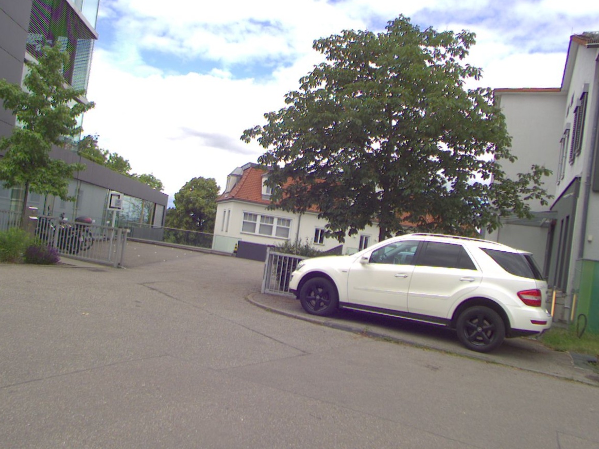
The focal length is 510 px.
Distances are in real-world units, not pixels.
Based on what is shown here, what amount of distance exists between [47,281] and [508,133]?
9550 mm

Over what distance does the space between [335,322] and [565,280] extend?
9.24 m

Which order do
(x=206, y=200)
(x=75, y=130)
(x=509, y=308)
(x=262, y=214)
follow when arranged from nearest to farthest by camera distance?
(x=509, y=308), (x=75, y=130), (x=262, y=214), (x=206, y=200)

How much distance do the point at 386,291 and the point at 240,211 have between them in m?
30.7

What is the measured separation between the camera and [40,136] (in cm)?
1146

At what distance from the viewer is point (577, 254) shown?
15.2 m

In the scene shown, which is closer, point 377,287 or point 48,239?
point 377,287

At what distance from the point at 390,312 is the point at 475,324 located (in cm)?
143

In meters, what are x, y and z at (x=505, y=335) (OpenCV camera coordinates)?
(3.25, 1.71, 8.42)

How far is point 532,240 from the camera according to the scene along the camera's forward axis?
2386cm

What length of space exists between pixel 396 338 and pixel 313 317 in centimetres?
162

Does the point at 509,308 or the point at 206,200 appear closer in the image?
the point at 509,308

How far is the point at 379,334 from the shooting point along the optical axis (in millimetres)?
8625

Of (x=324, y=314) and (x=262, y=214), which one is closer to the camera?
(x=324, y=314)

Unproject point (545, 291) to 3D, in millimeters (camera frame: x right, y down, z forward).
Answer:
(3911, 1030, 8538)

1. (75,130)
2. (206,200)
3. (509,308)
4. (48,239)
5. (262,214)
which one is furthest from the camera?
(206,200)

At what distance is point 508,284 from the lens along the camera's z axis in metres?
8.53

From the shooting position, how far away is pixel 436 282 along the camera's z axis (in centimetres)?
895

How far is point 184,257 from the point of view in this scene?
24.0 metres

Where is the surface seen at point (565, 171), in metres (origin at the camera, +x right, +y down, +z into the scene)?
(10.41, -2.00, 21.11)

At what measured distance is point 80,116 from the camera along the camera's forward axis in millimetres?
12820

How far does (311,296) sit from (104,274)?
216 inches

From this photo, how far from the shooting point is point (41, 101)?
1198cm
